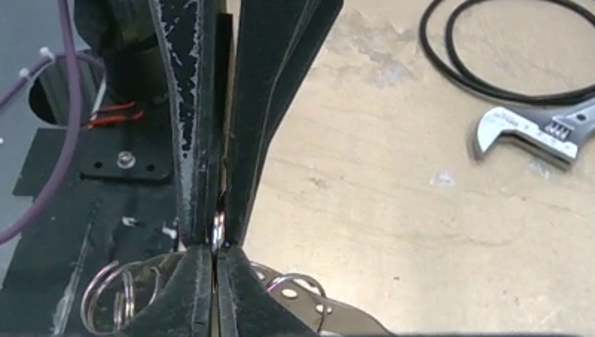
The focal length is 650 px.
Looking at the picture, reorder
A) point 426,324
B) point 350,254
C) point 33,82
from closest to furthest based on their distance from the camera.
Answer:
point 426,324, point 350,254, point 33,82

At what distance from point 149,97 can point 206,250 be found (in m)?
0.393

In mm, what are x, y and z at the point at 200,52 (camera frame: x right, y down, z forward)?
(-20, -24, 129)

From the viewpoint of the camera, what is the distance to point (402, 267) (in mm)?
434

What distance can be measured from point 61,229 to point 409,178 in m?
0.250

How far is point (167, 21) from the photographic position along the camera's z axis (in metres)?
0.125

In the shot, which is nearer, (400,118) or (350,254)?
(350,254)

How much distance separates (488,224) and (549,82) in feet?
0.496

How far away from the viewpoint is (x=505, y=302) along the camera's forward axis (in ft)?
1.377

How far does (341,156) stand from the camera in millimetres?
491

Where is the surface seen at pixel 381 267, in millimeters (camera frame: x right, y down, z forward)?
(53, 64, 433)

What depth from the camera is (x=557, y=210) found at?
461mm

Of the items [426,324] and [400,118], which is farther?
[400,118]

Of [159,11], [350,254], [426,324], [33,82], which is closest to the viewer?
[159,11]

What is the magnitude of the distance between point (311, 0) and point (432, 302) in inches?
12.64

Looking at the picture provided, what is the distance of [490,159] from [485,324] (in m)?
0.130

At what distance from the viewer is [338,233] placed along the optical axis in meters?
0.450

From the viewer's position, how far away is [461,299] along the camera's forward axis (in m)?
0.421

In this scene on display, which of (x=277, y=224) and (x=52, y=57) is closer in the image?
(x=277, y=224)

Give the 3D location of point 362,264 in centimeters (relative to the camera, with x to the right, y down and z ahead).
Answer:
(4.1, 6.2, 43.6)

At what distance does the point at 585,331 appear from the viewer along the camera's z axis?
0.409m

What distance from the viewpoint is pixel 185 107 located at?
13.4cm

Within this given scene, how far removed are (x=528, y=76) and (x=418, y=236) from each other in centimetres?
18.4
